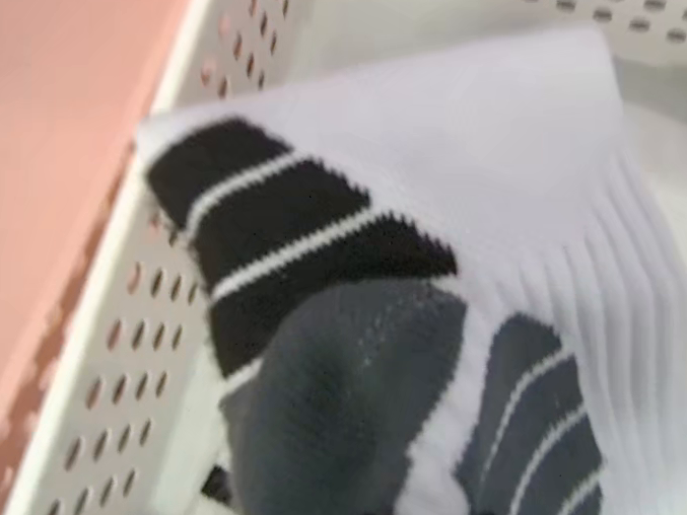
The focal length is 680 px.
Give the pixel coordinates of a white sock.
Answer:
[494, 169]

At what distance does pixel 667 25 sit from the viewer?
232 millimetres

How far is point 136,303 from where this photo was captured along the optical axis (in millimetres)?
206

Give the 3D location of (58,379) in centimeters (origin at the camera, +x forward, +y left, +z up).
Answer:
(18.6, 7.0, -2.7)

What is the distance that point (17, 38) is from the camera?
11.18 inches

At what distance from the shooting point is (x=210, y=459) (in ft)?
0.842

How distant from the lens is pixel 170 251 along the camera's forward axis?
21.7 cm

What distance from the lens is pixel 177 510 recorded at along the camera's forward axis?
25.5cm

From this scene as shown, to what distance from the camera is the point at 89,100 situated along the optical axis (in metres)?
0.278

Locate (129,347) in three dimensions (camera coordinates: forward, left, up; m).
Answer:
(0.208, 0.060, -0.022)

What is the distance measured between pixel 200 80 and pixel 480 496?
146mm

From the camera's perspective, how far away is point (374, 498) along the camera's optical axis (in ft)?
0.301
